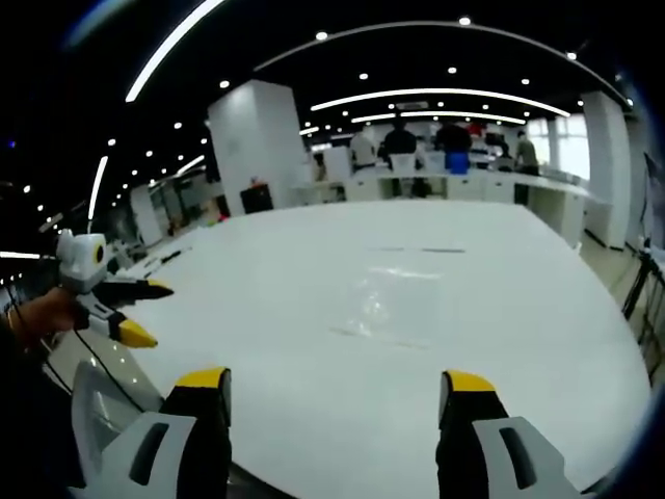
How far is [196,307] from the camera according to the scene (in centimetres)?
49.0

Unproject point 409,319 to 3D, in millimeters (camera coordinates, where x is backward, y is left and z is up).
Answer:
(-345, -127, -91)

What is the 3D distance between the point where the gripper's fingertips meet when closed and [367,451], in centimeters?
15.3

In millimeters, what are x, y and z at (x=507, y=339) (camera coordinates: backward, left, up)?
(-247, -268, -115)

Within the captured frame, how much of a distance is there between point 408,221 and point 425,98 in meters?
5.786

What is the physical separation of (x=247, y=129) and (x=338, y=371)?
2991mm

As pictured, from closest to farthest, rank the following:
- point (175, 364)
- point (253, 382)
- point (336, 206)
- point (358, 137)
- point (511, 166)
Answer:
point (253, 382) → point (175, 364) → point (336, 206) → point (511, 166) → point (358, 137)

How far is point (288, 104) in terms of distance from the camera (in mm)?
2620

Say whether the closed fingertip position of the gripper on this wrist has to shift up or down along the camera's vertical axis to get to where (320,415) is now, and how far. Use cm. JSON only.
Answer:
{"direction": "down", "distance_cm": 12.7}

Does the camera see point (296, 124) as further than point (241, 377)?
Yes

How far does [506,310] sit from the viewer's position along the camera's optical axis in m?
0.299

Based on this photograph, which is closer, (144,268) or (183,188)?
(144,268)

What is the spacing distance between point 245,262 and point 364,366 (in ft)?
1.806

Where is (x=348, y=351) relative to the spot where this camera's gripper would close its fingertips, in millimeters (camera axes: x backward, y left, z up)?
(-184, -11, -75)

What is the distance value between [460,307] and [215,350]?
453mm

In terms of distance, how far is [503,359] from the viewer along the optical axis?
22.2cm

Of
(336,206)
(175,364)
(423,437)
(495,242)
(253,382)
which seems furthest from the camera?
(336,206)

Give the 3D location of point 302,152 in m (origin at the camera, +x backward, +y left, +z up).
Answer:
(-3.079, 0.479, 1.752)

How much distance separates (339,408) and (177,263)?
1.008 m

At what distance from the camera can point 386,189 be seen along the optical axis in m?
2.753

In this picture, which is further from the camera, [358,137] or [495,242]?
[358,137]

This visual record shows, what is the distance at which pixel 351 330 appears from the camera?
352 millimetres

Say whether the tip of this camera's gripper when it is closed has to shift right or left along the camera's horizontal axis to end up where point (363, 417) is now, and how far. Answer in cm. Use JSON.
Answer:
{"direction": "right", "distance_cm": 2.3}

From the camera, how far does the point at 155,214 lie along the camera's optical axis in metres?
3.909

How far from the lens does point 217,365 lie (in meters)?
0.311

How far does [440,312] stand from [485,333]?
92 mm

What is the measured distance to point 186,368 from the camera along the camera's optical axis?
30.4 centimetres
